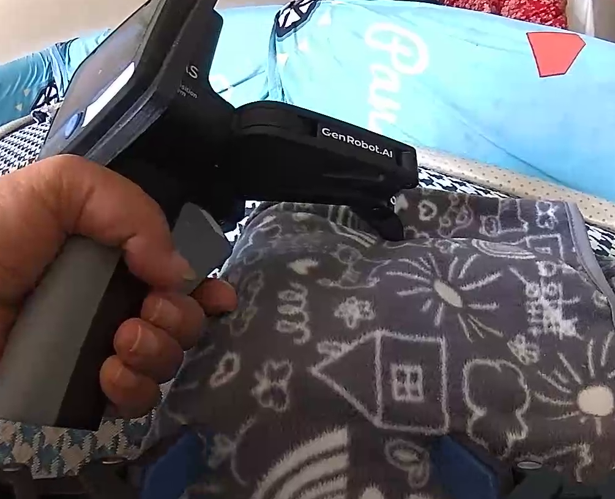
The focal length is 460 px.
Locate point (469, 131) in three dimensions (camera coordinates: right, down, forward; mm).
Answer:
(167, -129, 450)

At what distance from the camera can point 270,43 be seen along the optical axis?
0.57m

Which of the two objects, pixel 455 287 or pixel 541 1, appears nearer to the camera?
pixel 455 287

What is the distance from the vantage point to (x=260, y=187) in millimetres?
200

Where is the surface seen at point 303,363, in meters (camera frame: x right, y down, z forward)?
(-0.001, 0.038, 0.151)

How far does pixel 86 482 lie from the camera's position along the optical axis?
0.07 metres

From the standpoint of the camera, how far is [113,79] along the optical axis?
153mm

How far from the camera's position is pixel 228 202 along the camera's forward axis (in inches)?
8.16

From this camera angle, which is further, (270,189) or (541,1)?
(541,1)

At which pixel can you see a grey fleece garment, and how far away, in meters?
(437, 334), 0.161 meters

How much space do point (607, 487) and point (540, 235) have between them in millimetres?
184

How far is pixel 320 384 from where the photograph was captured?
0.475 feet

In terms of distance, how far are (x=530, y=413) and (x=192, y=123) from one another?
0.16 meters

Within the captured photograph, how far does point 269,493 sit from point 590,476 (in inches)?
4.18

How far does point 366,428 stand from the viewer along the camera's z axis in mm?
134

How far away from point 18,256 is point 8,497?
0.08 meters

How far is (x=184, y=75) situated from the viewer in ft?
0.52
